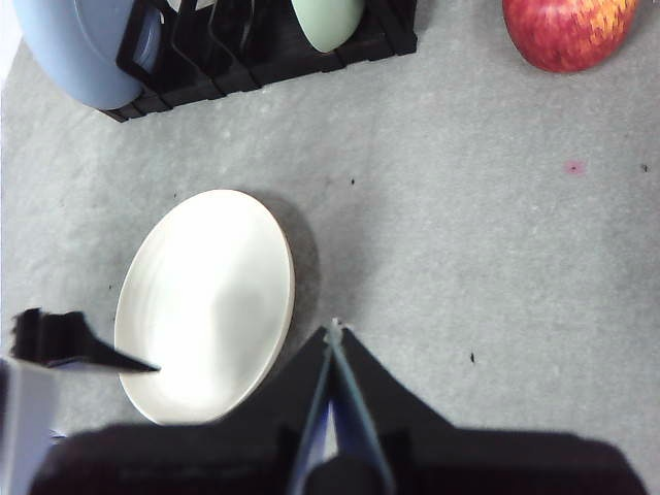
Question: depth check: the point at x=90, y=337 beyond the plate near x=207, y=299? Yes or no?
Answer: No

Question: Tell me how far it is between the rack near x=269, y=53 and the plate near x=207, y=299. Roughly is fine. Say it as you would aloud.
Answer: Two hundred fifty millimetres

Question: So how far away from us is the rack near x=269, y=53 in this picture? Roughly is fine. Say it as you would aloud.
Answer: Four hundred sixty-five millimetres

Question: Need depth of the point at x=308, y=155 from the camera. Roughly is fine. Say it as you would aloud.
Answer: Four hundred ten millimetres

